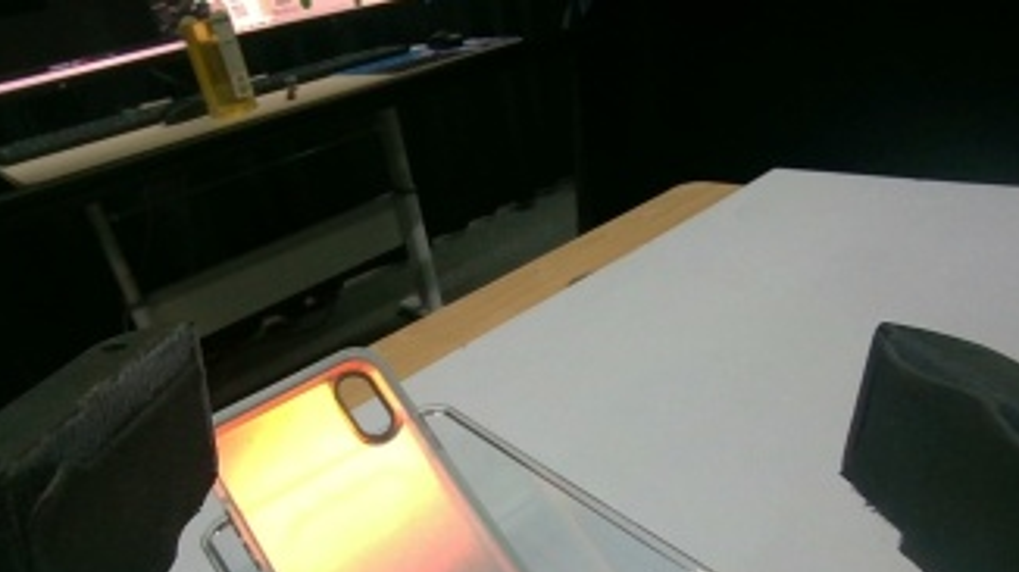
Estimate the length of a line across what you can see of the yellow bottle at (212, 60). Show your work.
True size ≈ 8.2 cm
Opposite edges: (195, 67), (242, 50)
Apparent size = √((242 - 195)² + (67 - 50)²) = 50 px
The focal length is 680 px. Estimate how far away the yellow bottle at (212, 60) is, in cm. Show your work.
Depth = focal length · true size / apparent size = 680 · 8.2 / 50 = 111.5 cm
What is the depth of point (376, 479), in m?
0.239
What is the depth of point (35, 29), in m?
1.203
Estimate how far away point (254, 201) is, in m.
1.752
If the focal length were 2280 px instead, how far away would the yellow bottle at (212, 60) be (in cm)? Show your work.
Depth = focal length · true size / apparent size = 2280 · 8.2 / 50 = 373.9 cm
